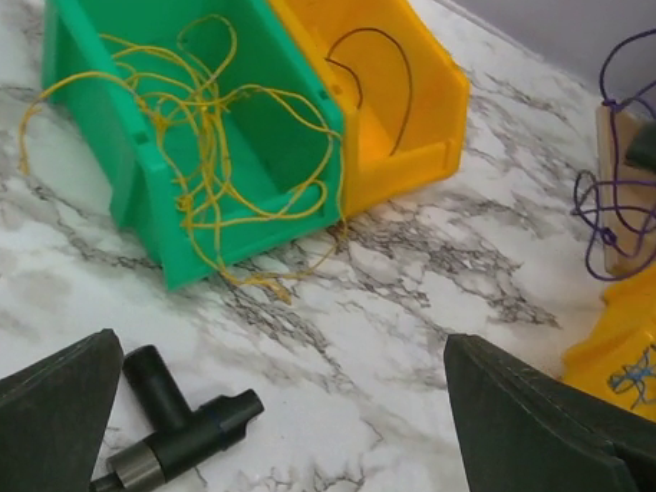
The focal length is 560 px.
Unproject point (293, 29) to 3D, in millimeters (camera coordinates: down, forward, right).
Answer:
(-127, 337, -21)

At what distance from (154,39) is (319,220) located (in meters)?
0.164

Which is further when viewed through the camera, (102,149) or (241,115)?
(241,115)

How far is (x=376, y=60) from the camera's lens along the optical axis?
435mm

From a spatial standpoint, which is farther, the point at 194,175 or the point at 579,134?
the point at 579,134

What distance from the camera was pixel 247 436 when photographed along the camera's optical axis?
290mm

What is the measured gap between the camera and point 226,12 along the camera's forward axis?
1.166 feet

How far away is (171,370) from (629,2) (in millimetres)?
578

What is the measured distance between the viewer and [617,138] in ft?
1.934

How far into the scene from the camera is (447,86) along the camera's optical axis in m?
0.399

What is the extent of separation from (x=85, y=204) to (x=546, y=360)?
331 millimetres

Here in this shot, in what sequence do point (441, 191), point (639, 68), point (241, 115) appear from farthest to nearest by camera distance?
point (639, 68)
point (441, 191)
point (241, 115)

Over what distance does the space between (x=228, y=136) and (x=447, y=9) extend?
328 millimetres

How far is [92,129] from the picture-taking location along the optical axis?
0.318 metres

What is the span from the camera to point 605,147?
579 mm

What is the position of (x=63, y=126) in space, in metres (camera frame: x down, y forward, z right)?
(-0.071, 0.331, -0.157)

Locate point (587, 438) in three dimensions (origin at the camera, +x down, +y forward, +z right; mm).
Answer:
(28, 82, 38)

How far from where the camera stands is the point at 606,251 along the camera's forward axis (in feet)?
1.659

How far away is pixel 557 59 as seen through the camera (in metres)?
0.638

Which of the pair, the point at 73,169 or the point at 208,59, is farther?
the point at 208,59

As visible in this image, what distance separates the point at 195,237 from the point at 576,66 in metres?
0.536

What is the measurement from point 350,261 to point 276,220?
3.20 inches

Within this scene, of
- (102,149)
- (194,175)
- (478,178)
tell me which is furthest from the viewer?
(478,178)
